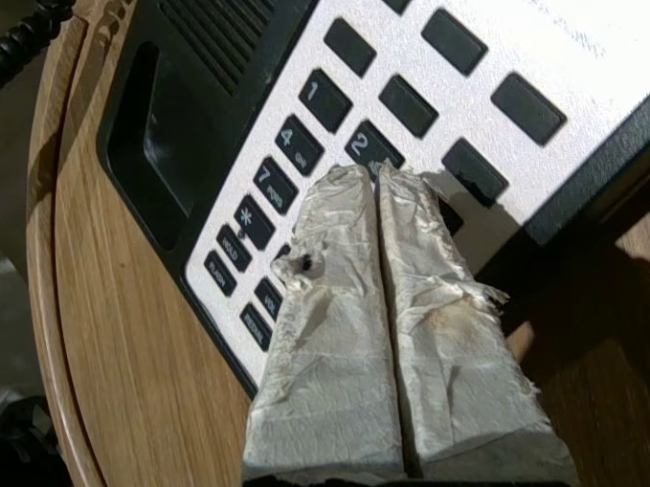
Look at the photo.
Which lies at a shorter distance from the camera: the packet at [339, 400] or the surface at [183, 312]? not visible
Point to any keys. [325, 99]
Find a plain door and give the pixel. not in this picture
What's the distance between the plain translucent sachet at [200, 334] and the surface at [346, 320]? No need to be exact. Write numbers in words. not found
